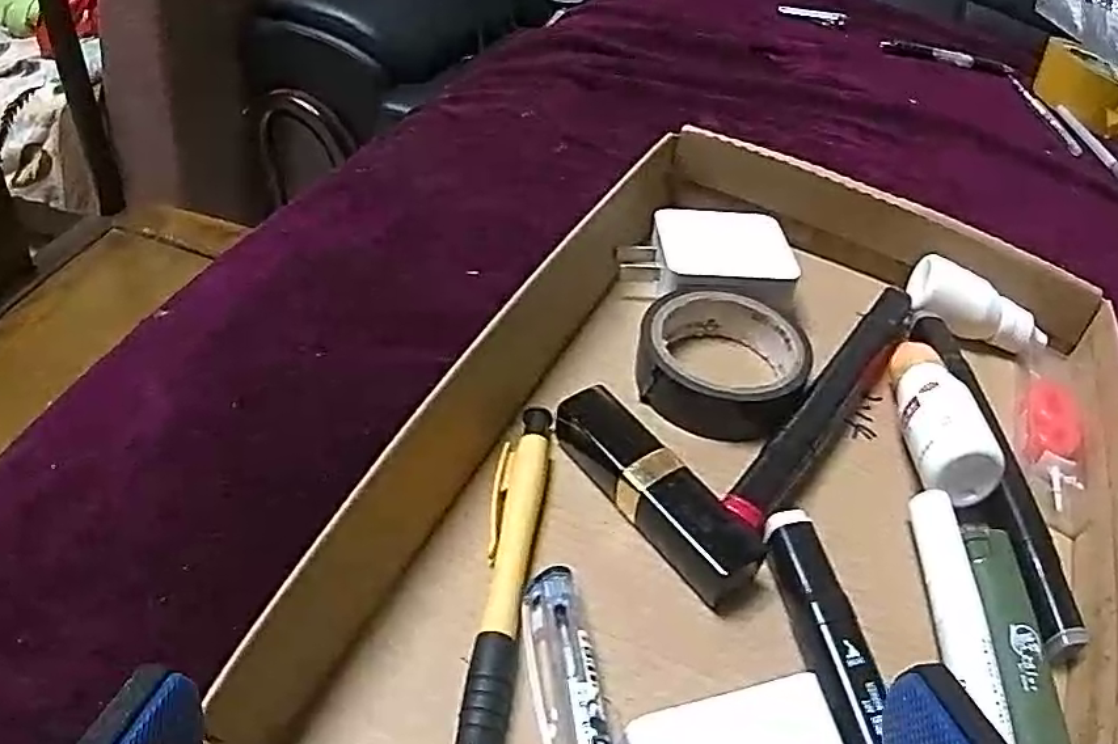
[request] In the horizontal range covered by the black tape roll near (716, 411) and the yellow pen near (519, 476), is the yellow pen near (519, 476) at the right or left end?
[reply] left
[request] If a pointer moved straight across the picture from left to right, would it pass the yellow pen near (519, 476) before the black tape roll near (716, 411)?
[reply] yes
